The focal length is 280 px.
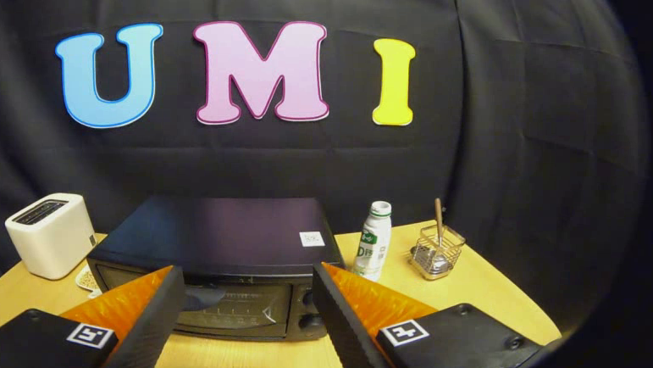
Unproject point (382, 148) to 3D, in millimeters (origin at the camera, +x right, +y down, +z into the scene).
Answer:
(177, -119, 849)

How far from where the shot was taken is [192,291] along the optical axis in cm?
26.7

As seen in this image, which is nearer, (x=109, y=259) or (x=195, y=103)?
(x=109, y=259)

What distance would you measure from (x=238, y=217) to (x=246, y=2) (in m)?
0.65

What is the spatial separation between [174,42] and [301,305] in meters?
0.72

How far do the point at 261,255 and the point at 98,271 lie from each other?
21.6 cm

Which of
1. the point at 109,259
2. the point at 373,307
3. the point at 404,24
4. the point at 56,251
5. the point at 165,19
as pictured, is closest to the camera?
the point at 373,307

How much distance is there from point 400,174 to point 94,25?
3.539ft

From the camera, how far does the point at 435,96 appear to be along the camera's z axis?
2.886 feet

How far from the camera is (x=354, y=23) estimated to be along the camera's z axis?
2.303 ft

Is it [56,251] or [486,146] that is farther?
[486,146]

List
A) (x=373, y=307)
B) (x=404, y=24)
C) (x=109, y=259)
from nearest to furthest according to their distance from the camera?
(x=373, y=307)
(x=109, y=259)
(x=404, y=24)

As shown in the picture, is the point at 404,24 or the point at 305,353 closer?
the point at 305,353

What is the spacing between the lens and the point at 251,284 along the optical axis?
288 mm

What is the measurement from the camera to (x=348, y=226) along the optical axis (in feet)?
2.92

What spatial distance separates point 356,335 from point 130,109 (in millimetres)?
739

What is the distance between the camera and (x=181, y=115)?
23.97 inches

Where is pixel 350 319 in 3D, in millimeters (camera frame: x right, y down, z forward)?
(13, 61, 99)

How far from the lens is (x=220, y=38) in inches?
22.92

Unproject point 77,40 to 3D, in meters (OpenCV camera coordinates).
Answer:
(-0.650, -0.445, 0.421)

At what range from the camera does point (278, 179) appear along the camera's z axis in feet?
2.47

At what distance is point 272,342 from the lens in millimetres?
377

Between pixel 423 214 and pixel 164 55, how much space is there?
1.03 m
